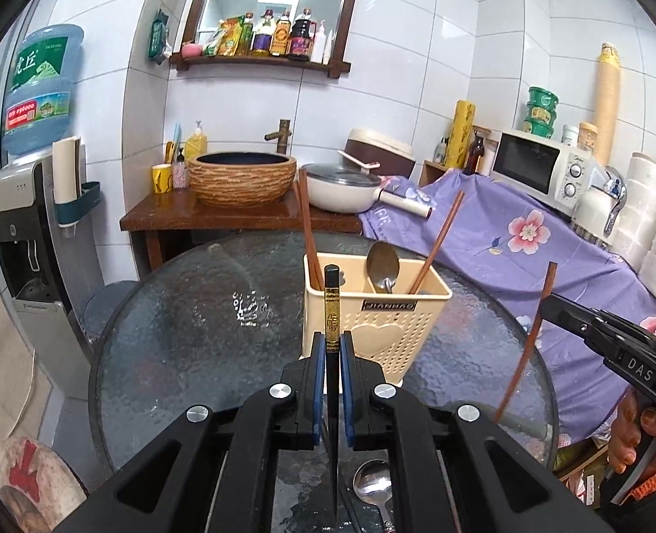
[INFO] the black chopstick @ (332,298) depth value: 0.107 meters.
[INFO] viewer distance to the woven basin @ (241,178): 0.743 meters.
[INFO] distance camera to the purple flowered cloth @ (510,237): 0.773 meters.
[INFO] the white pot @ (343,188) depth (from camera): 0.820 meters.
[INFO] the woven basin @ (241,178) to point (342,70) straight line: 0.705 meters.
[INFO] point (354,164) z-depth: 1.012 meters.
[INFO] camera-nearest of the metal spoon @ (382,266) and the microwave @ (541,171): The metal spoon.
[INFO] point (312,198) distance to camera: 0.882 meters.
